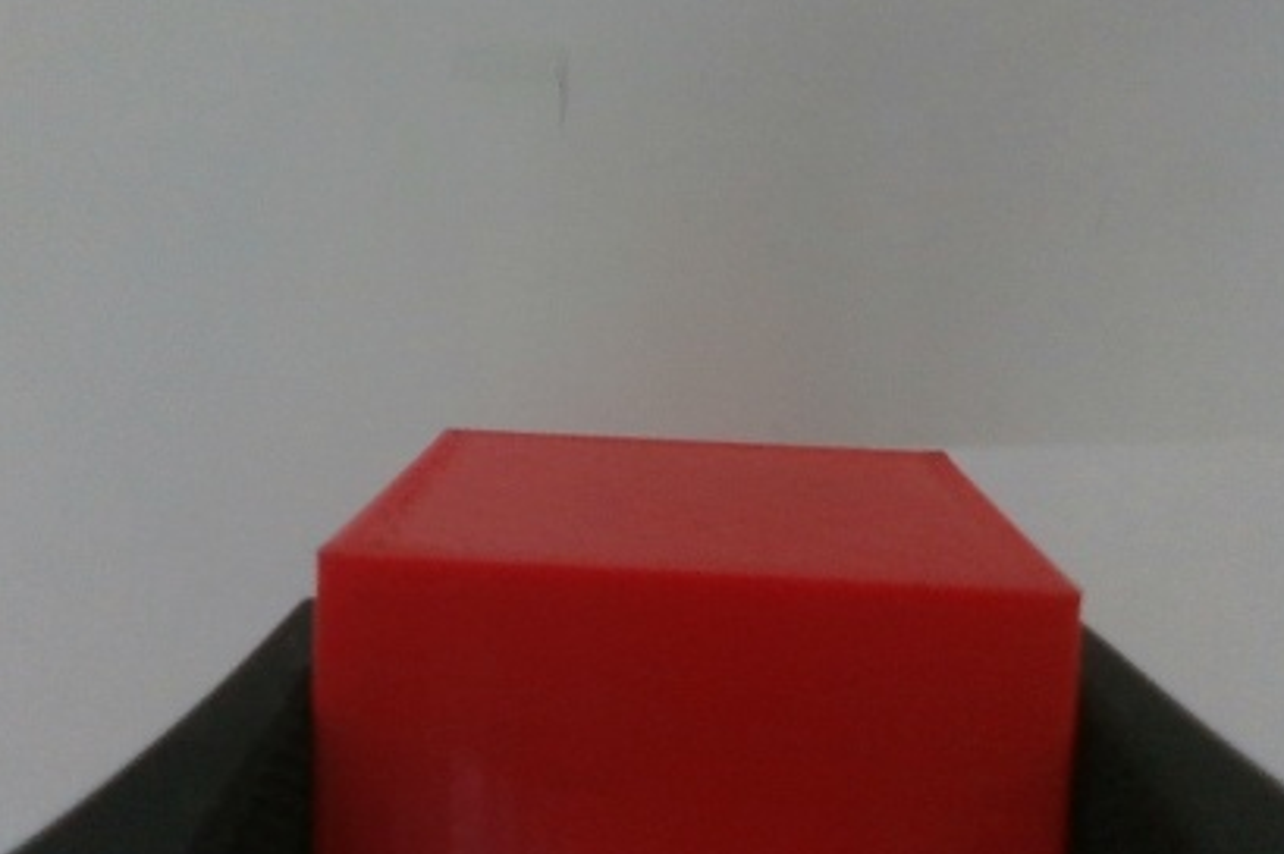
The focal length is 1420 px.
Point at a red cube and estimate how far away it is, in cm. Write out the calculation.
Location: (698, 660)
Endpoints: (315, 665), (1075, 665)
Span in pixels = 1075 - 315 = 760 px
Actual span ~ 5.4 cm
Distance = focal length * actual span / span in pixels = 1420 * 5.4 / 760 = 10.1 cm
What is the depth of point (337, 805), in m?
0.098
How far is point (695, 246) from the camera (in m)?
0.182
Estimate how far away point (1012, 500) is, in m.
0.184
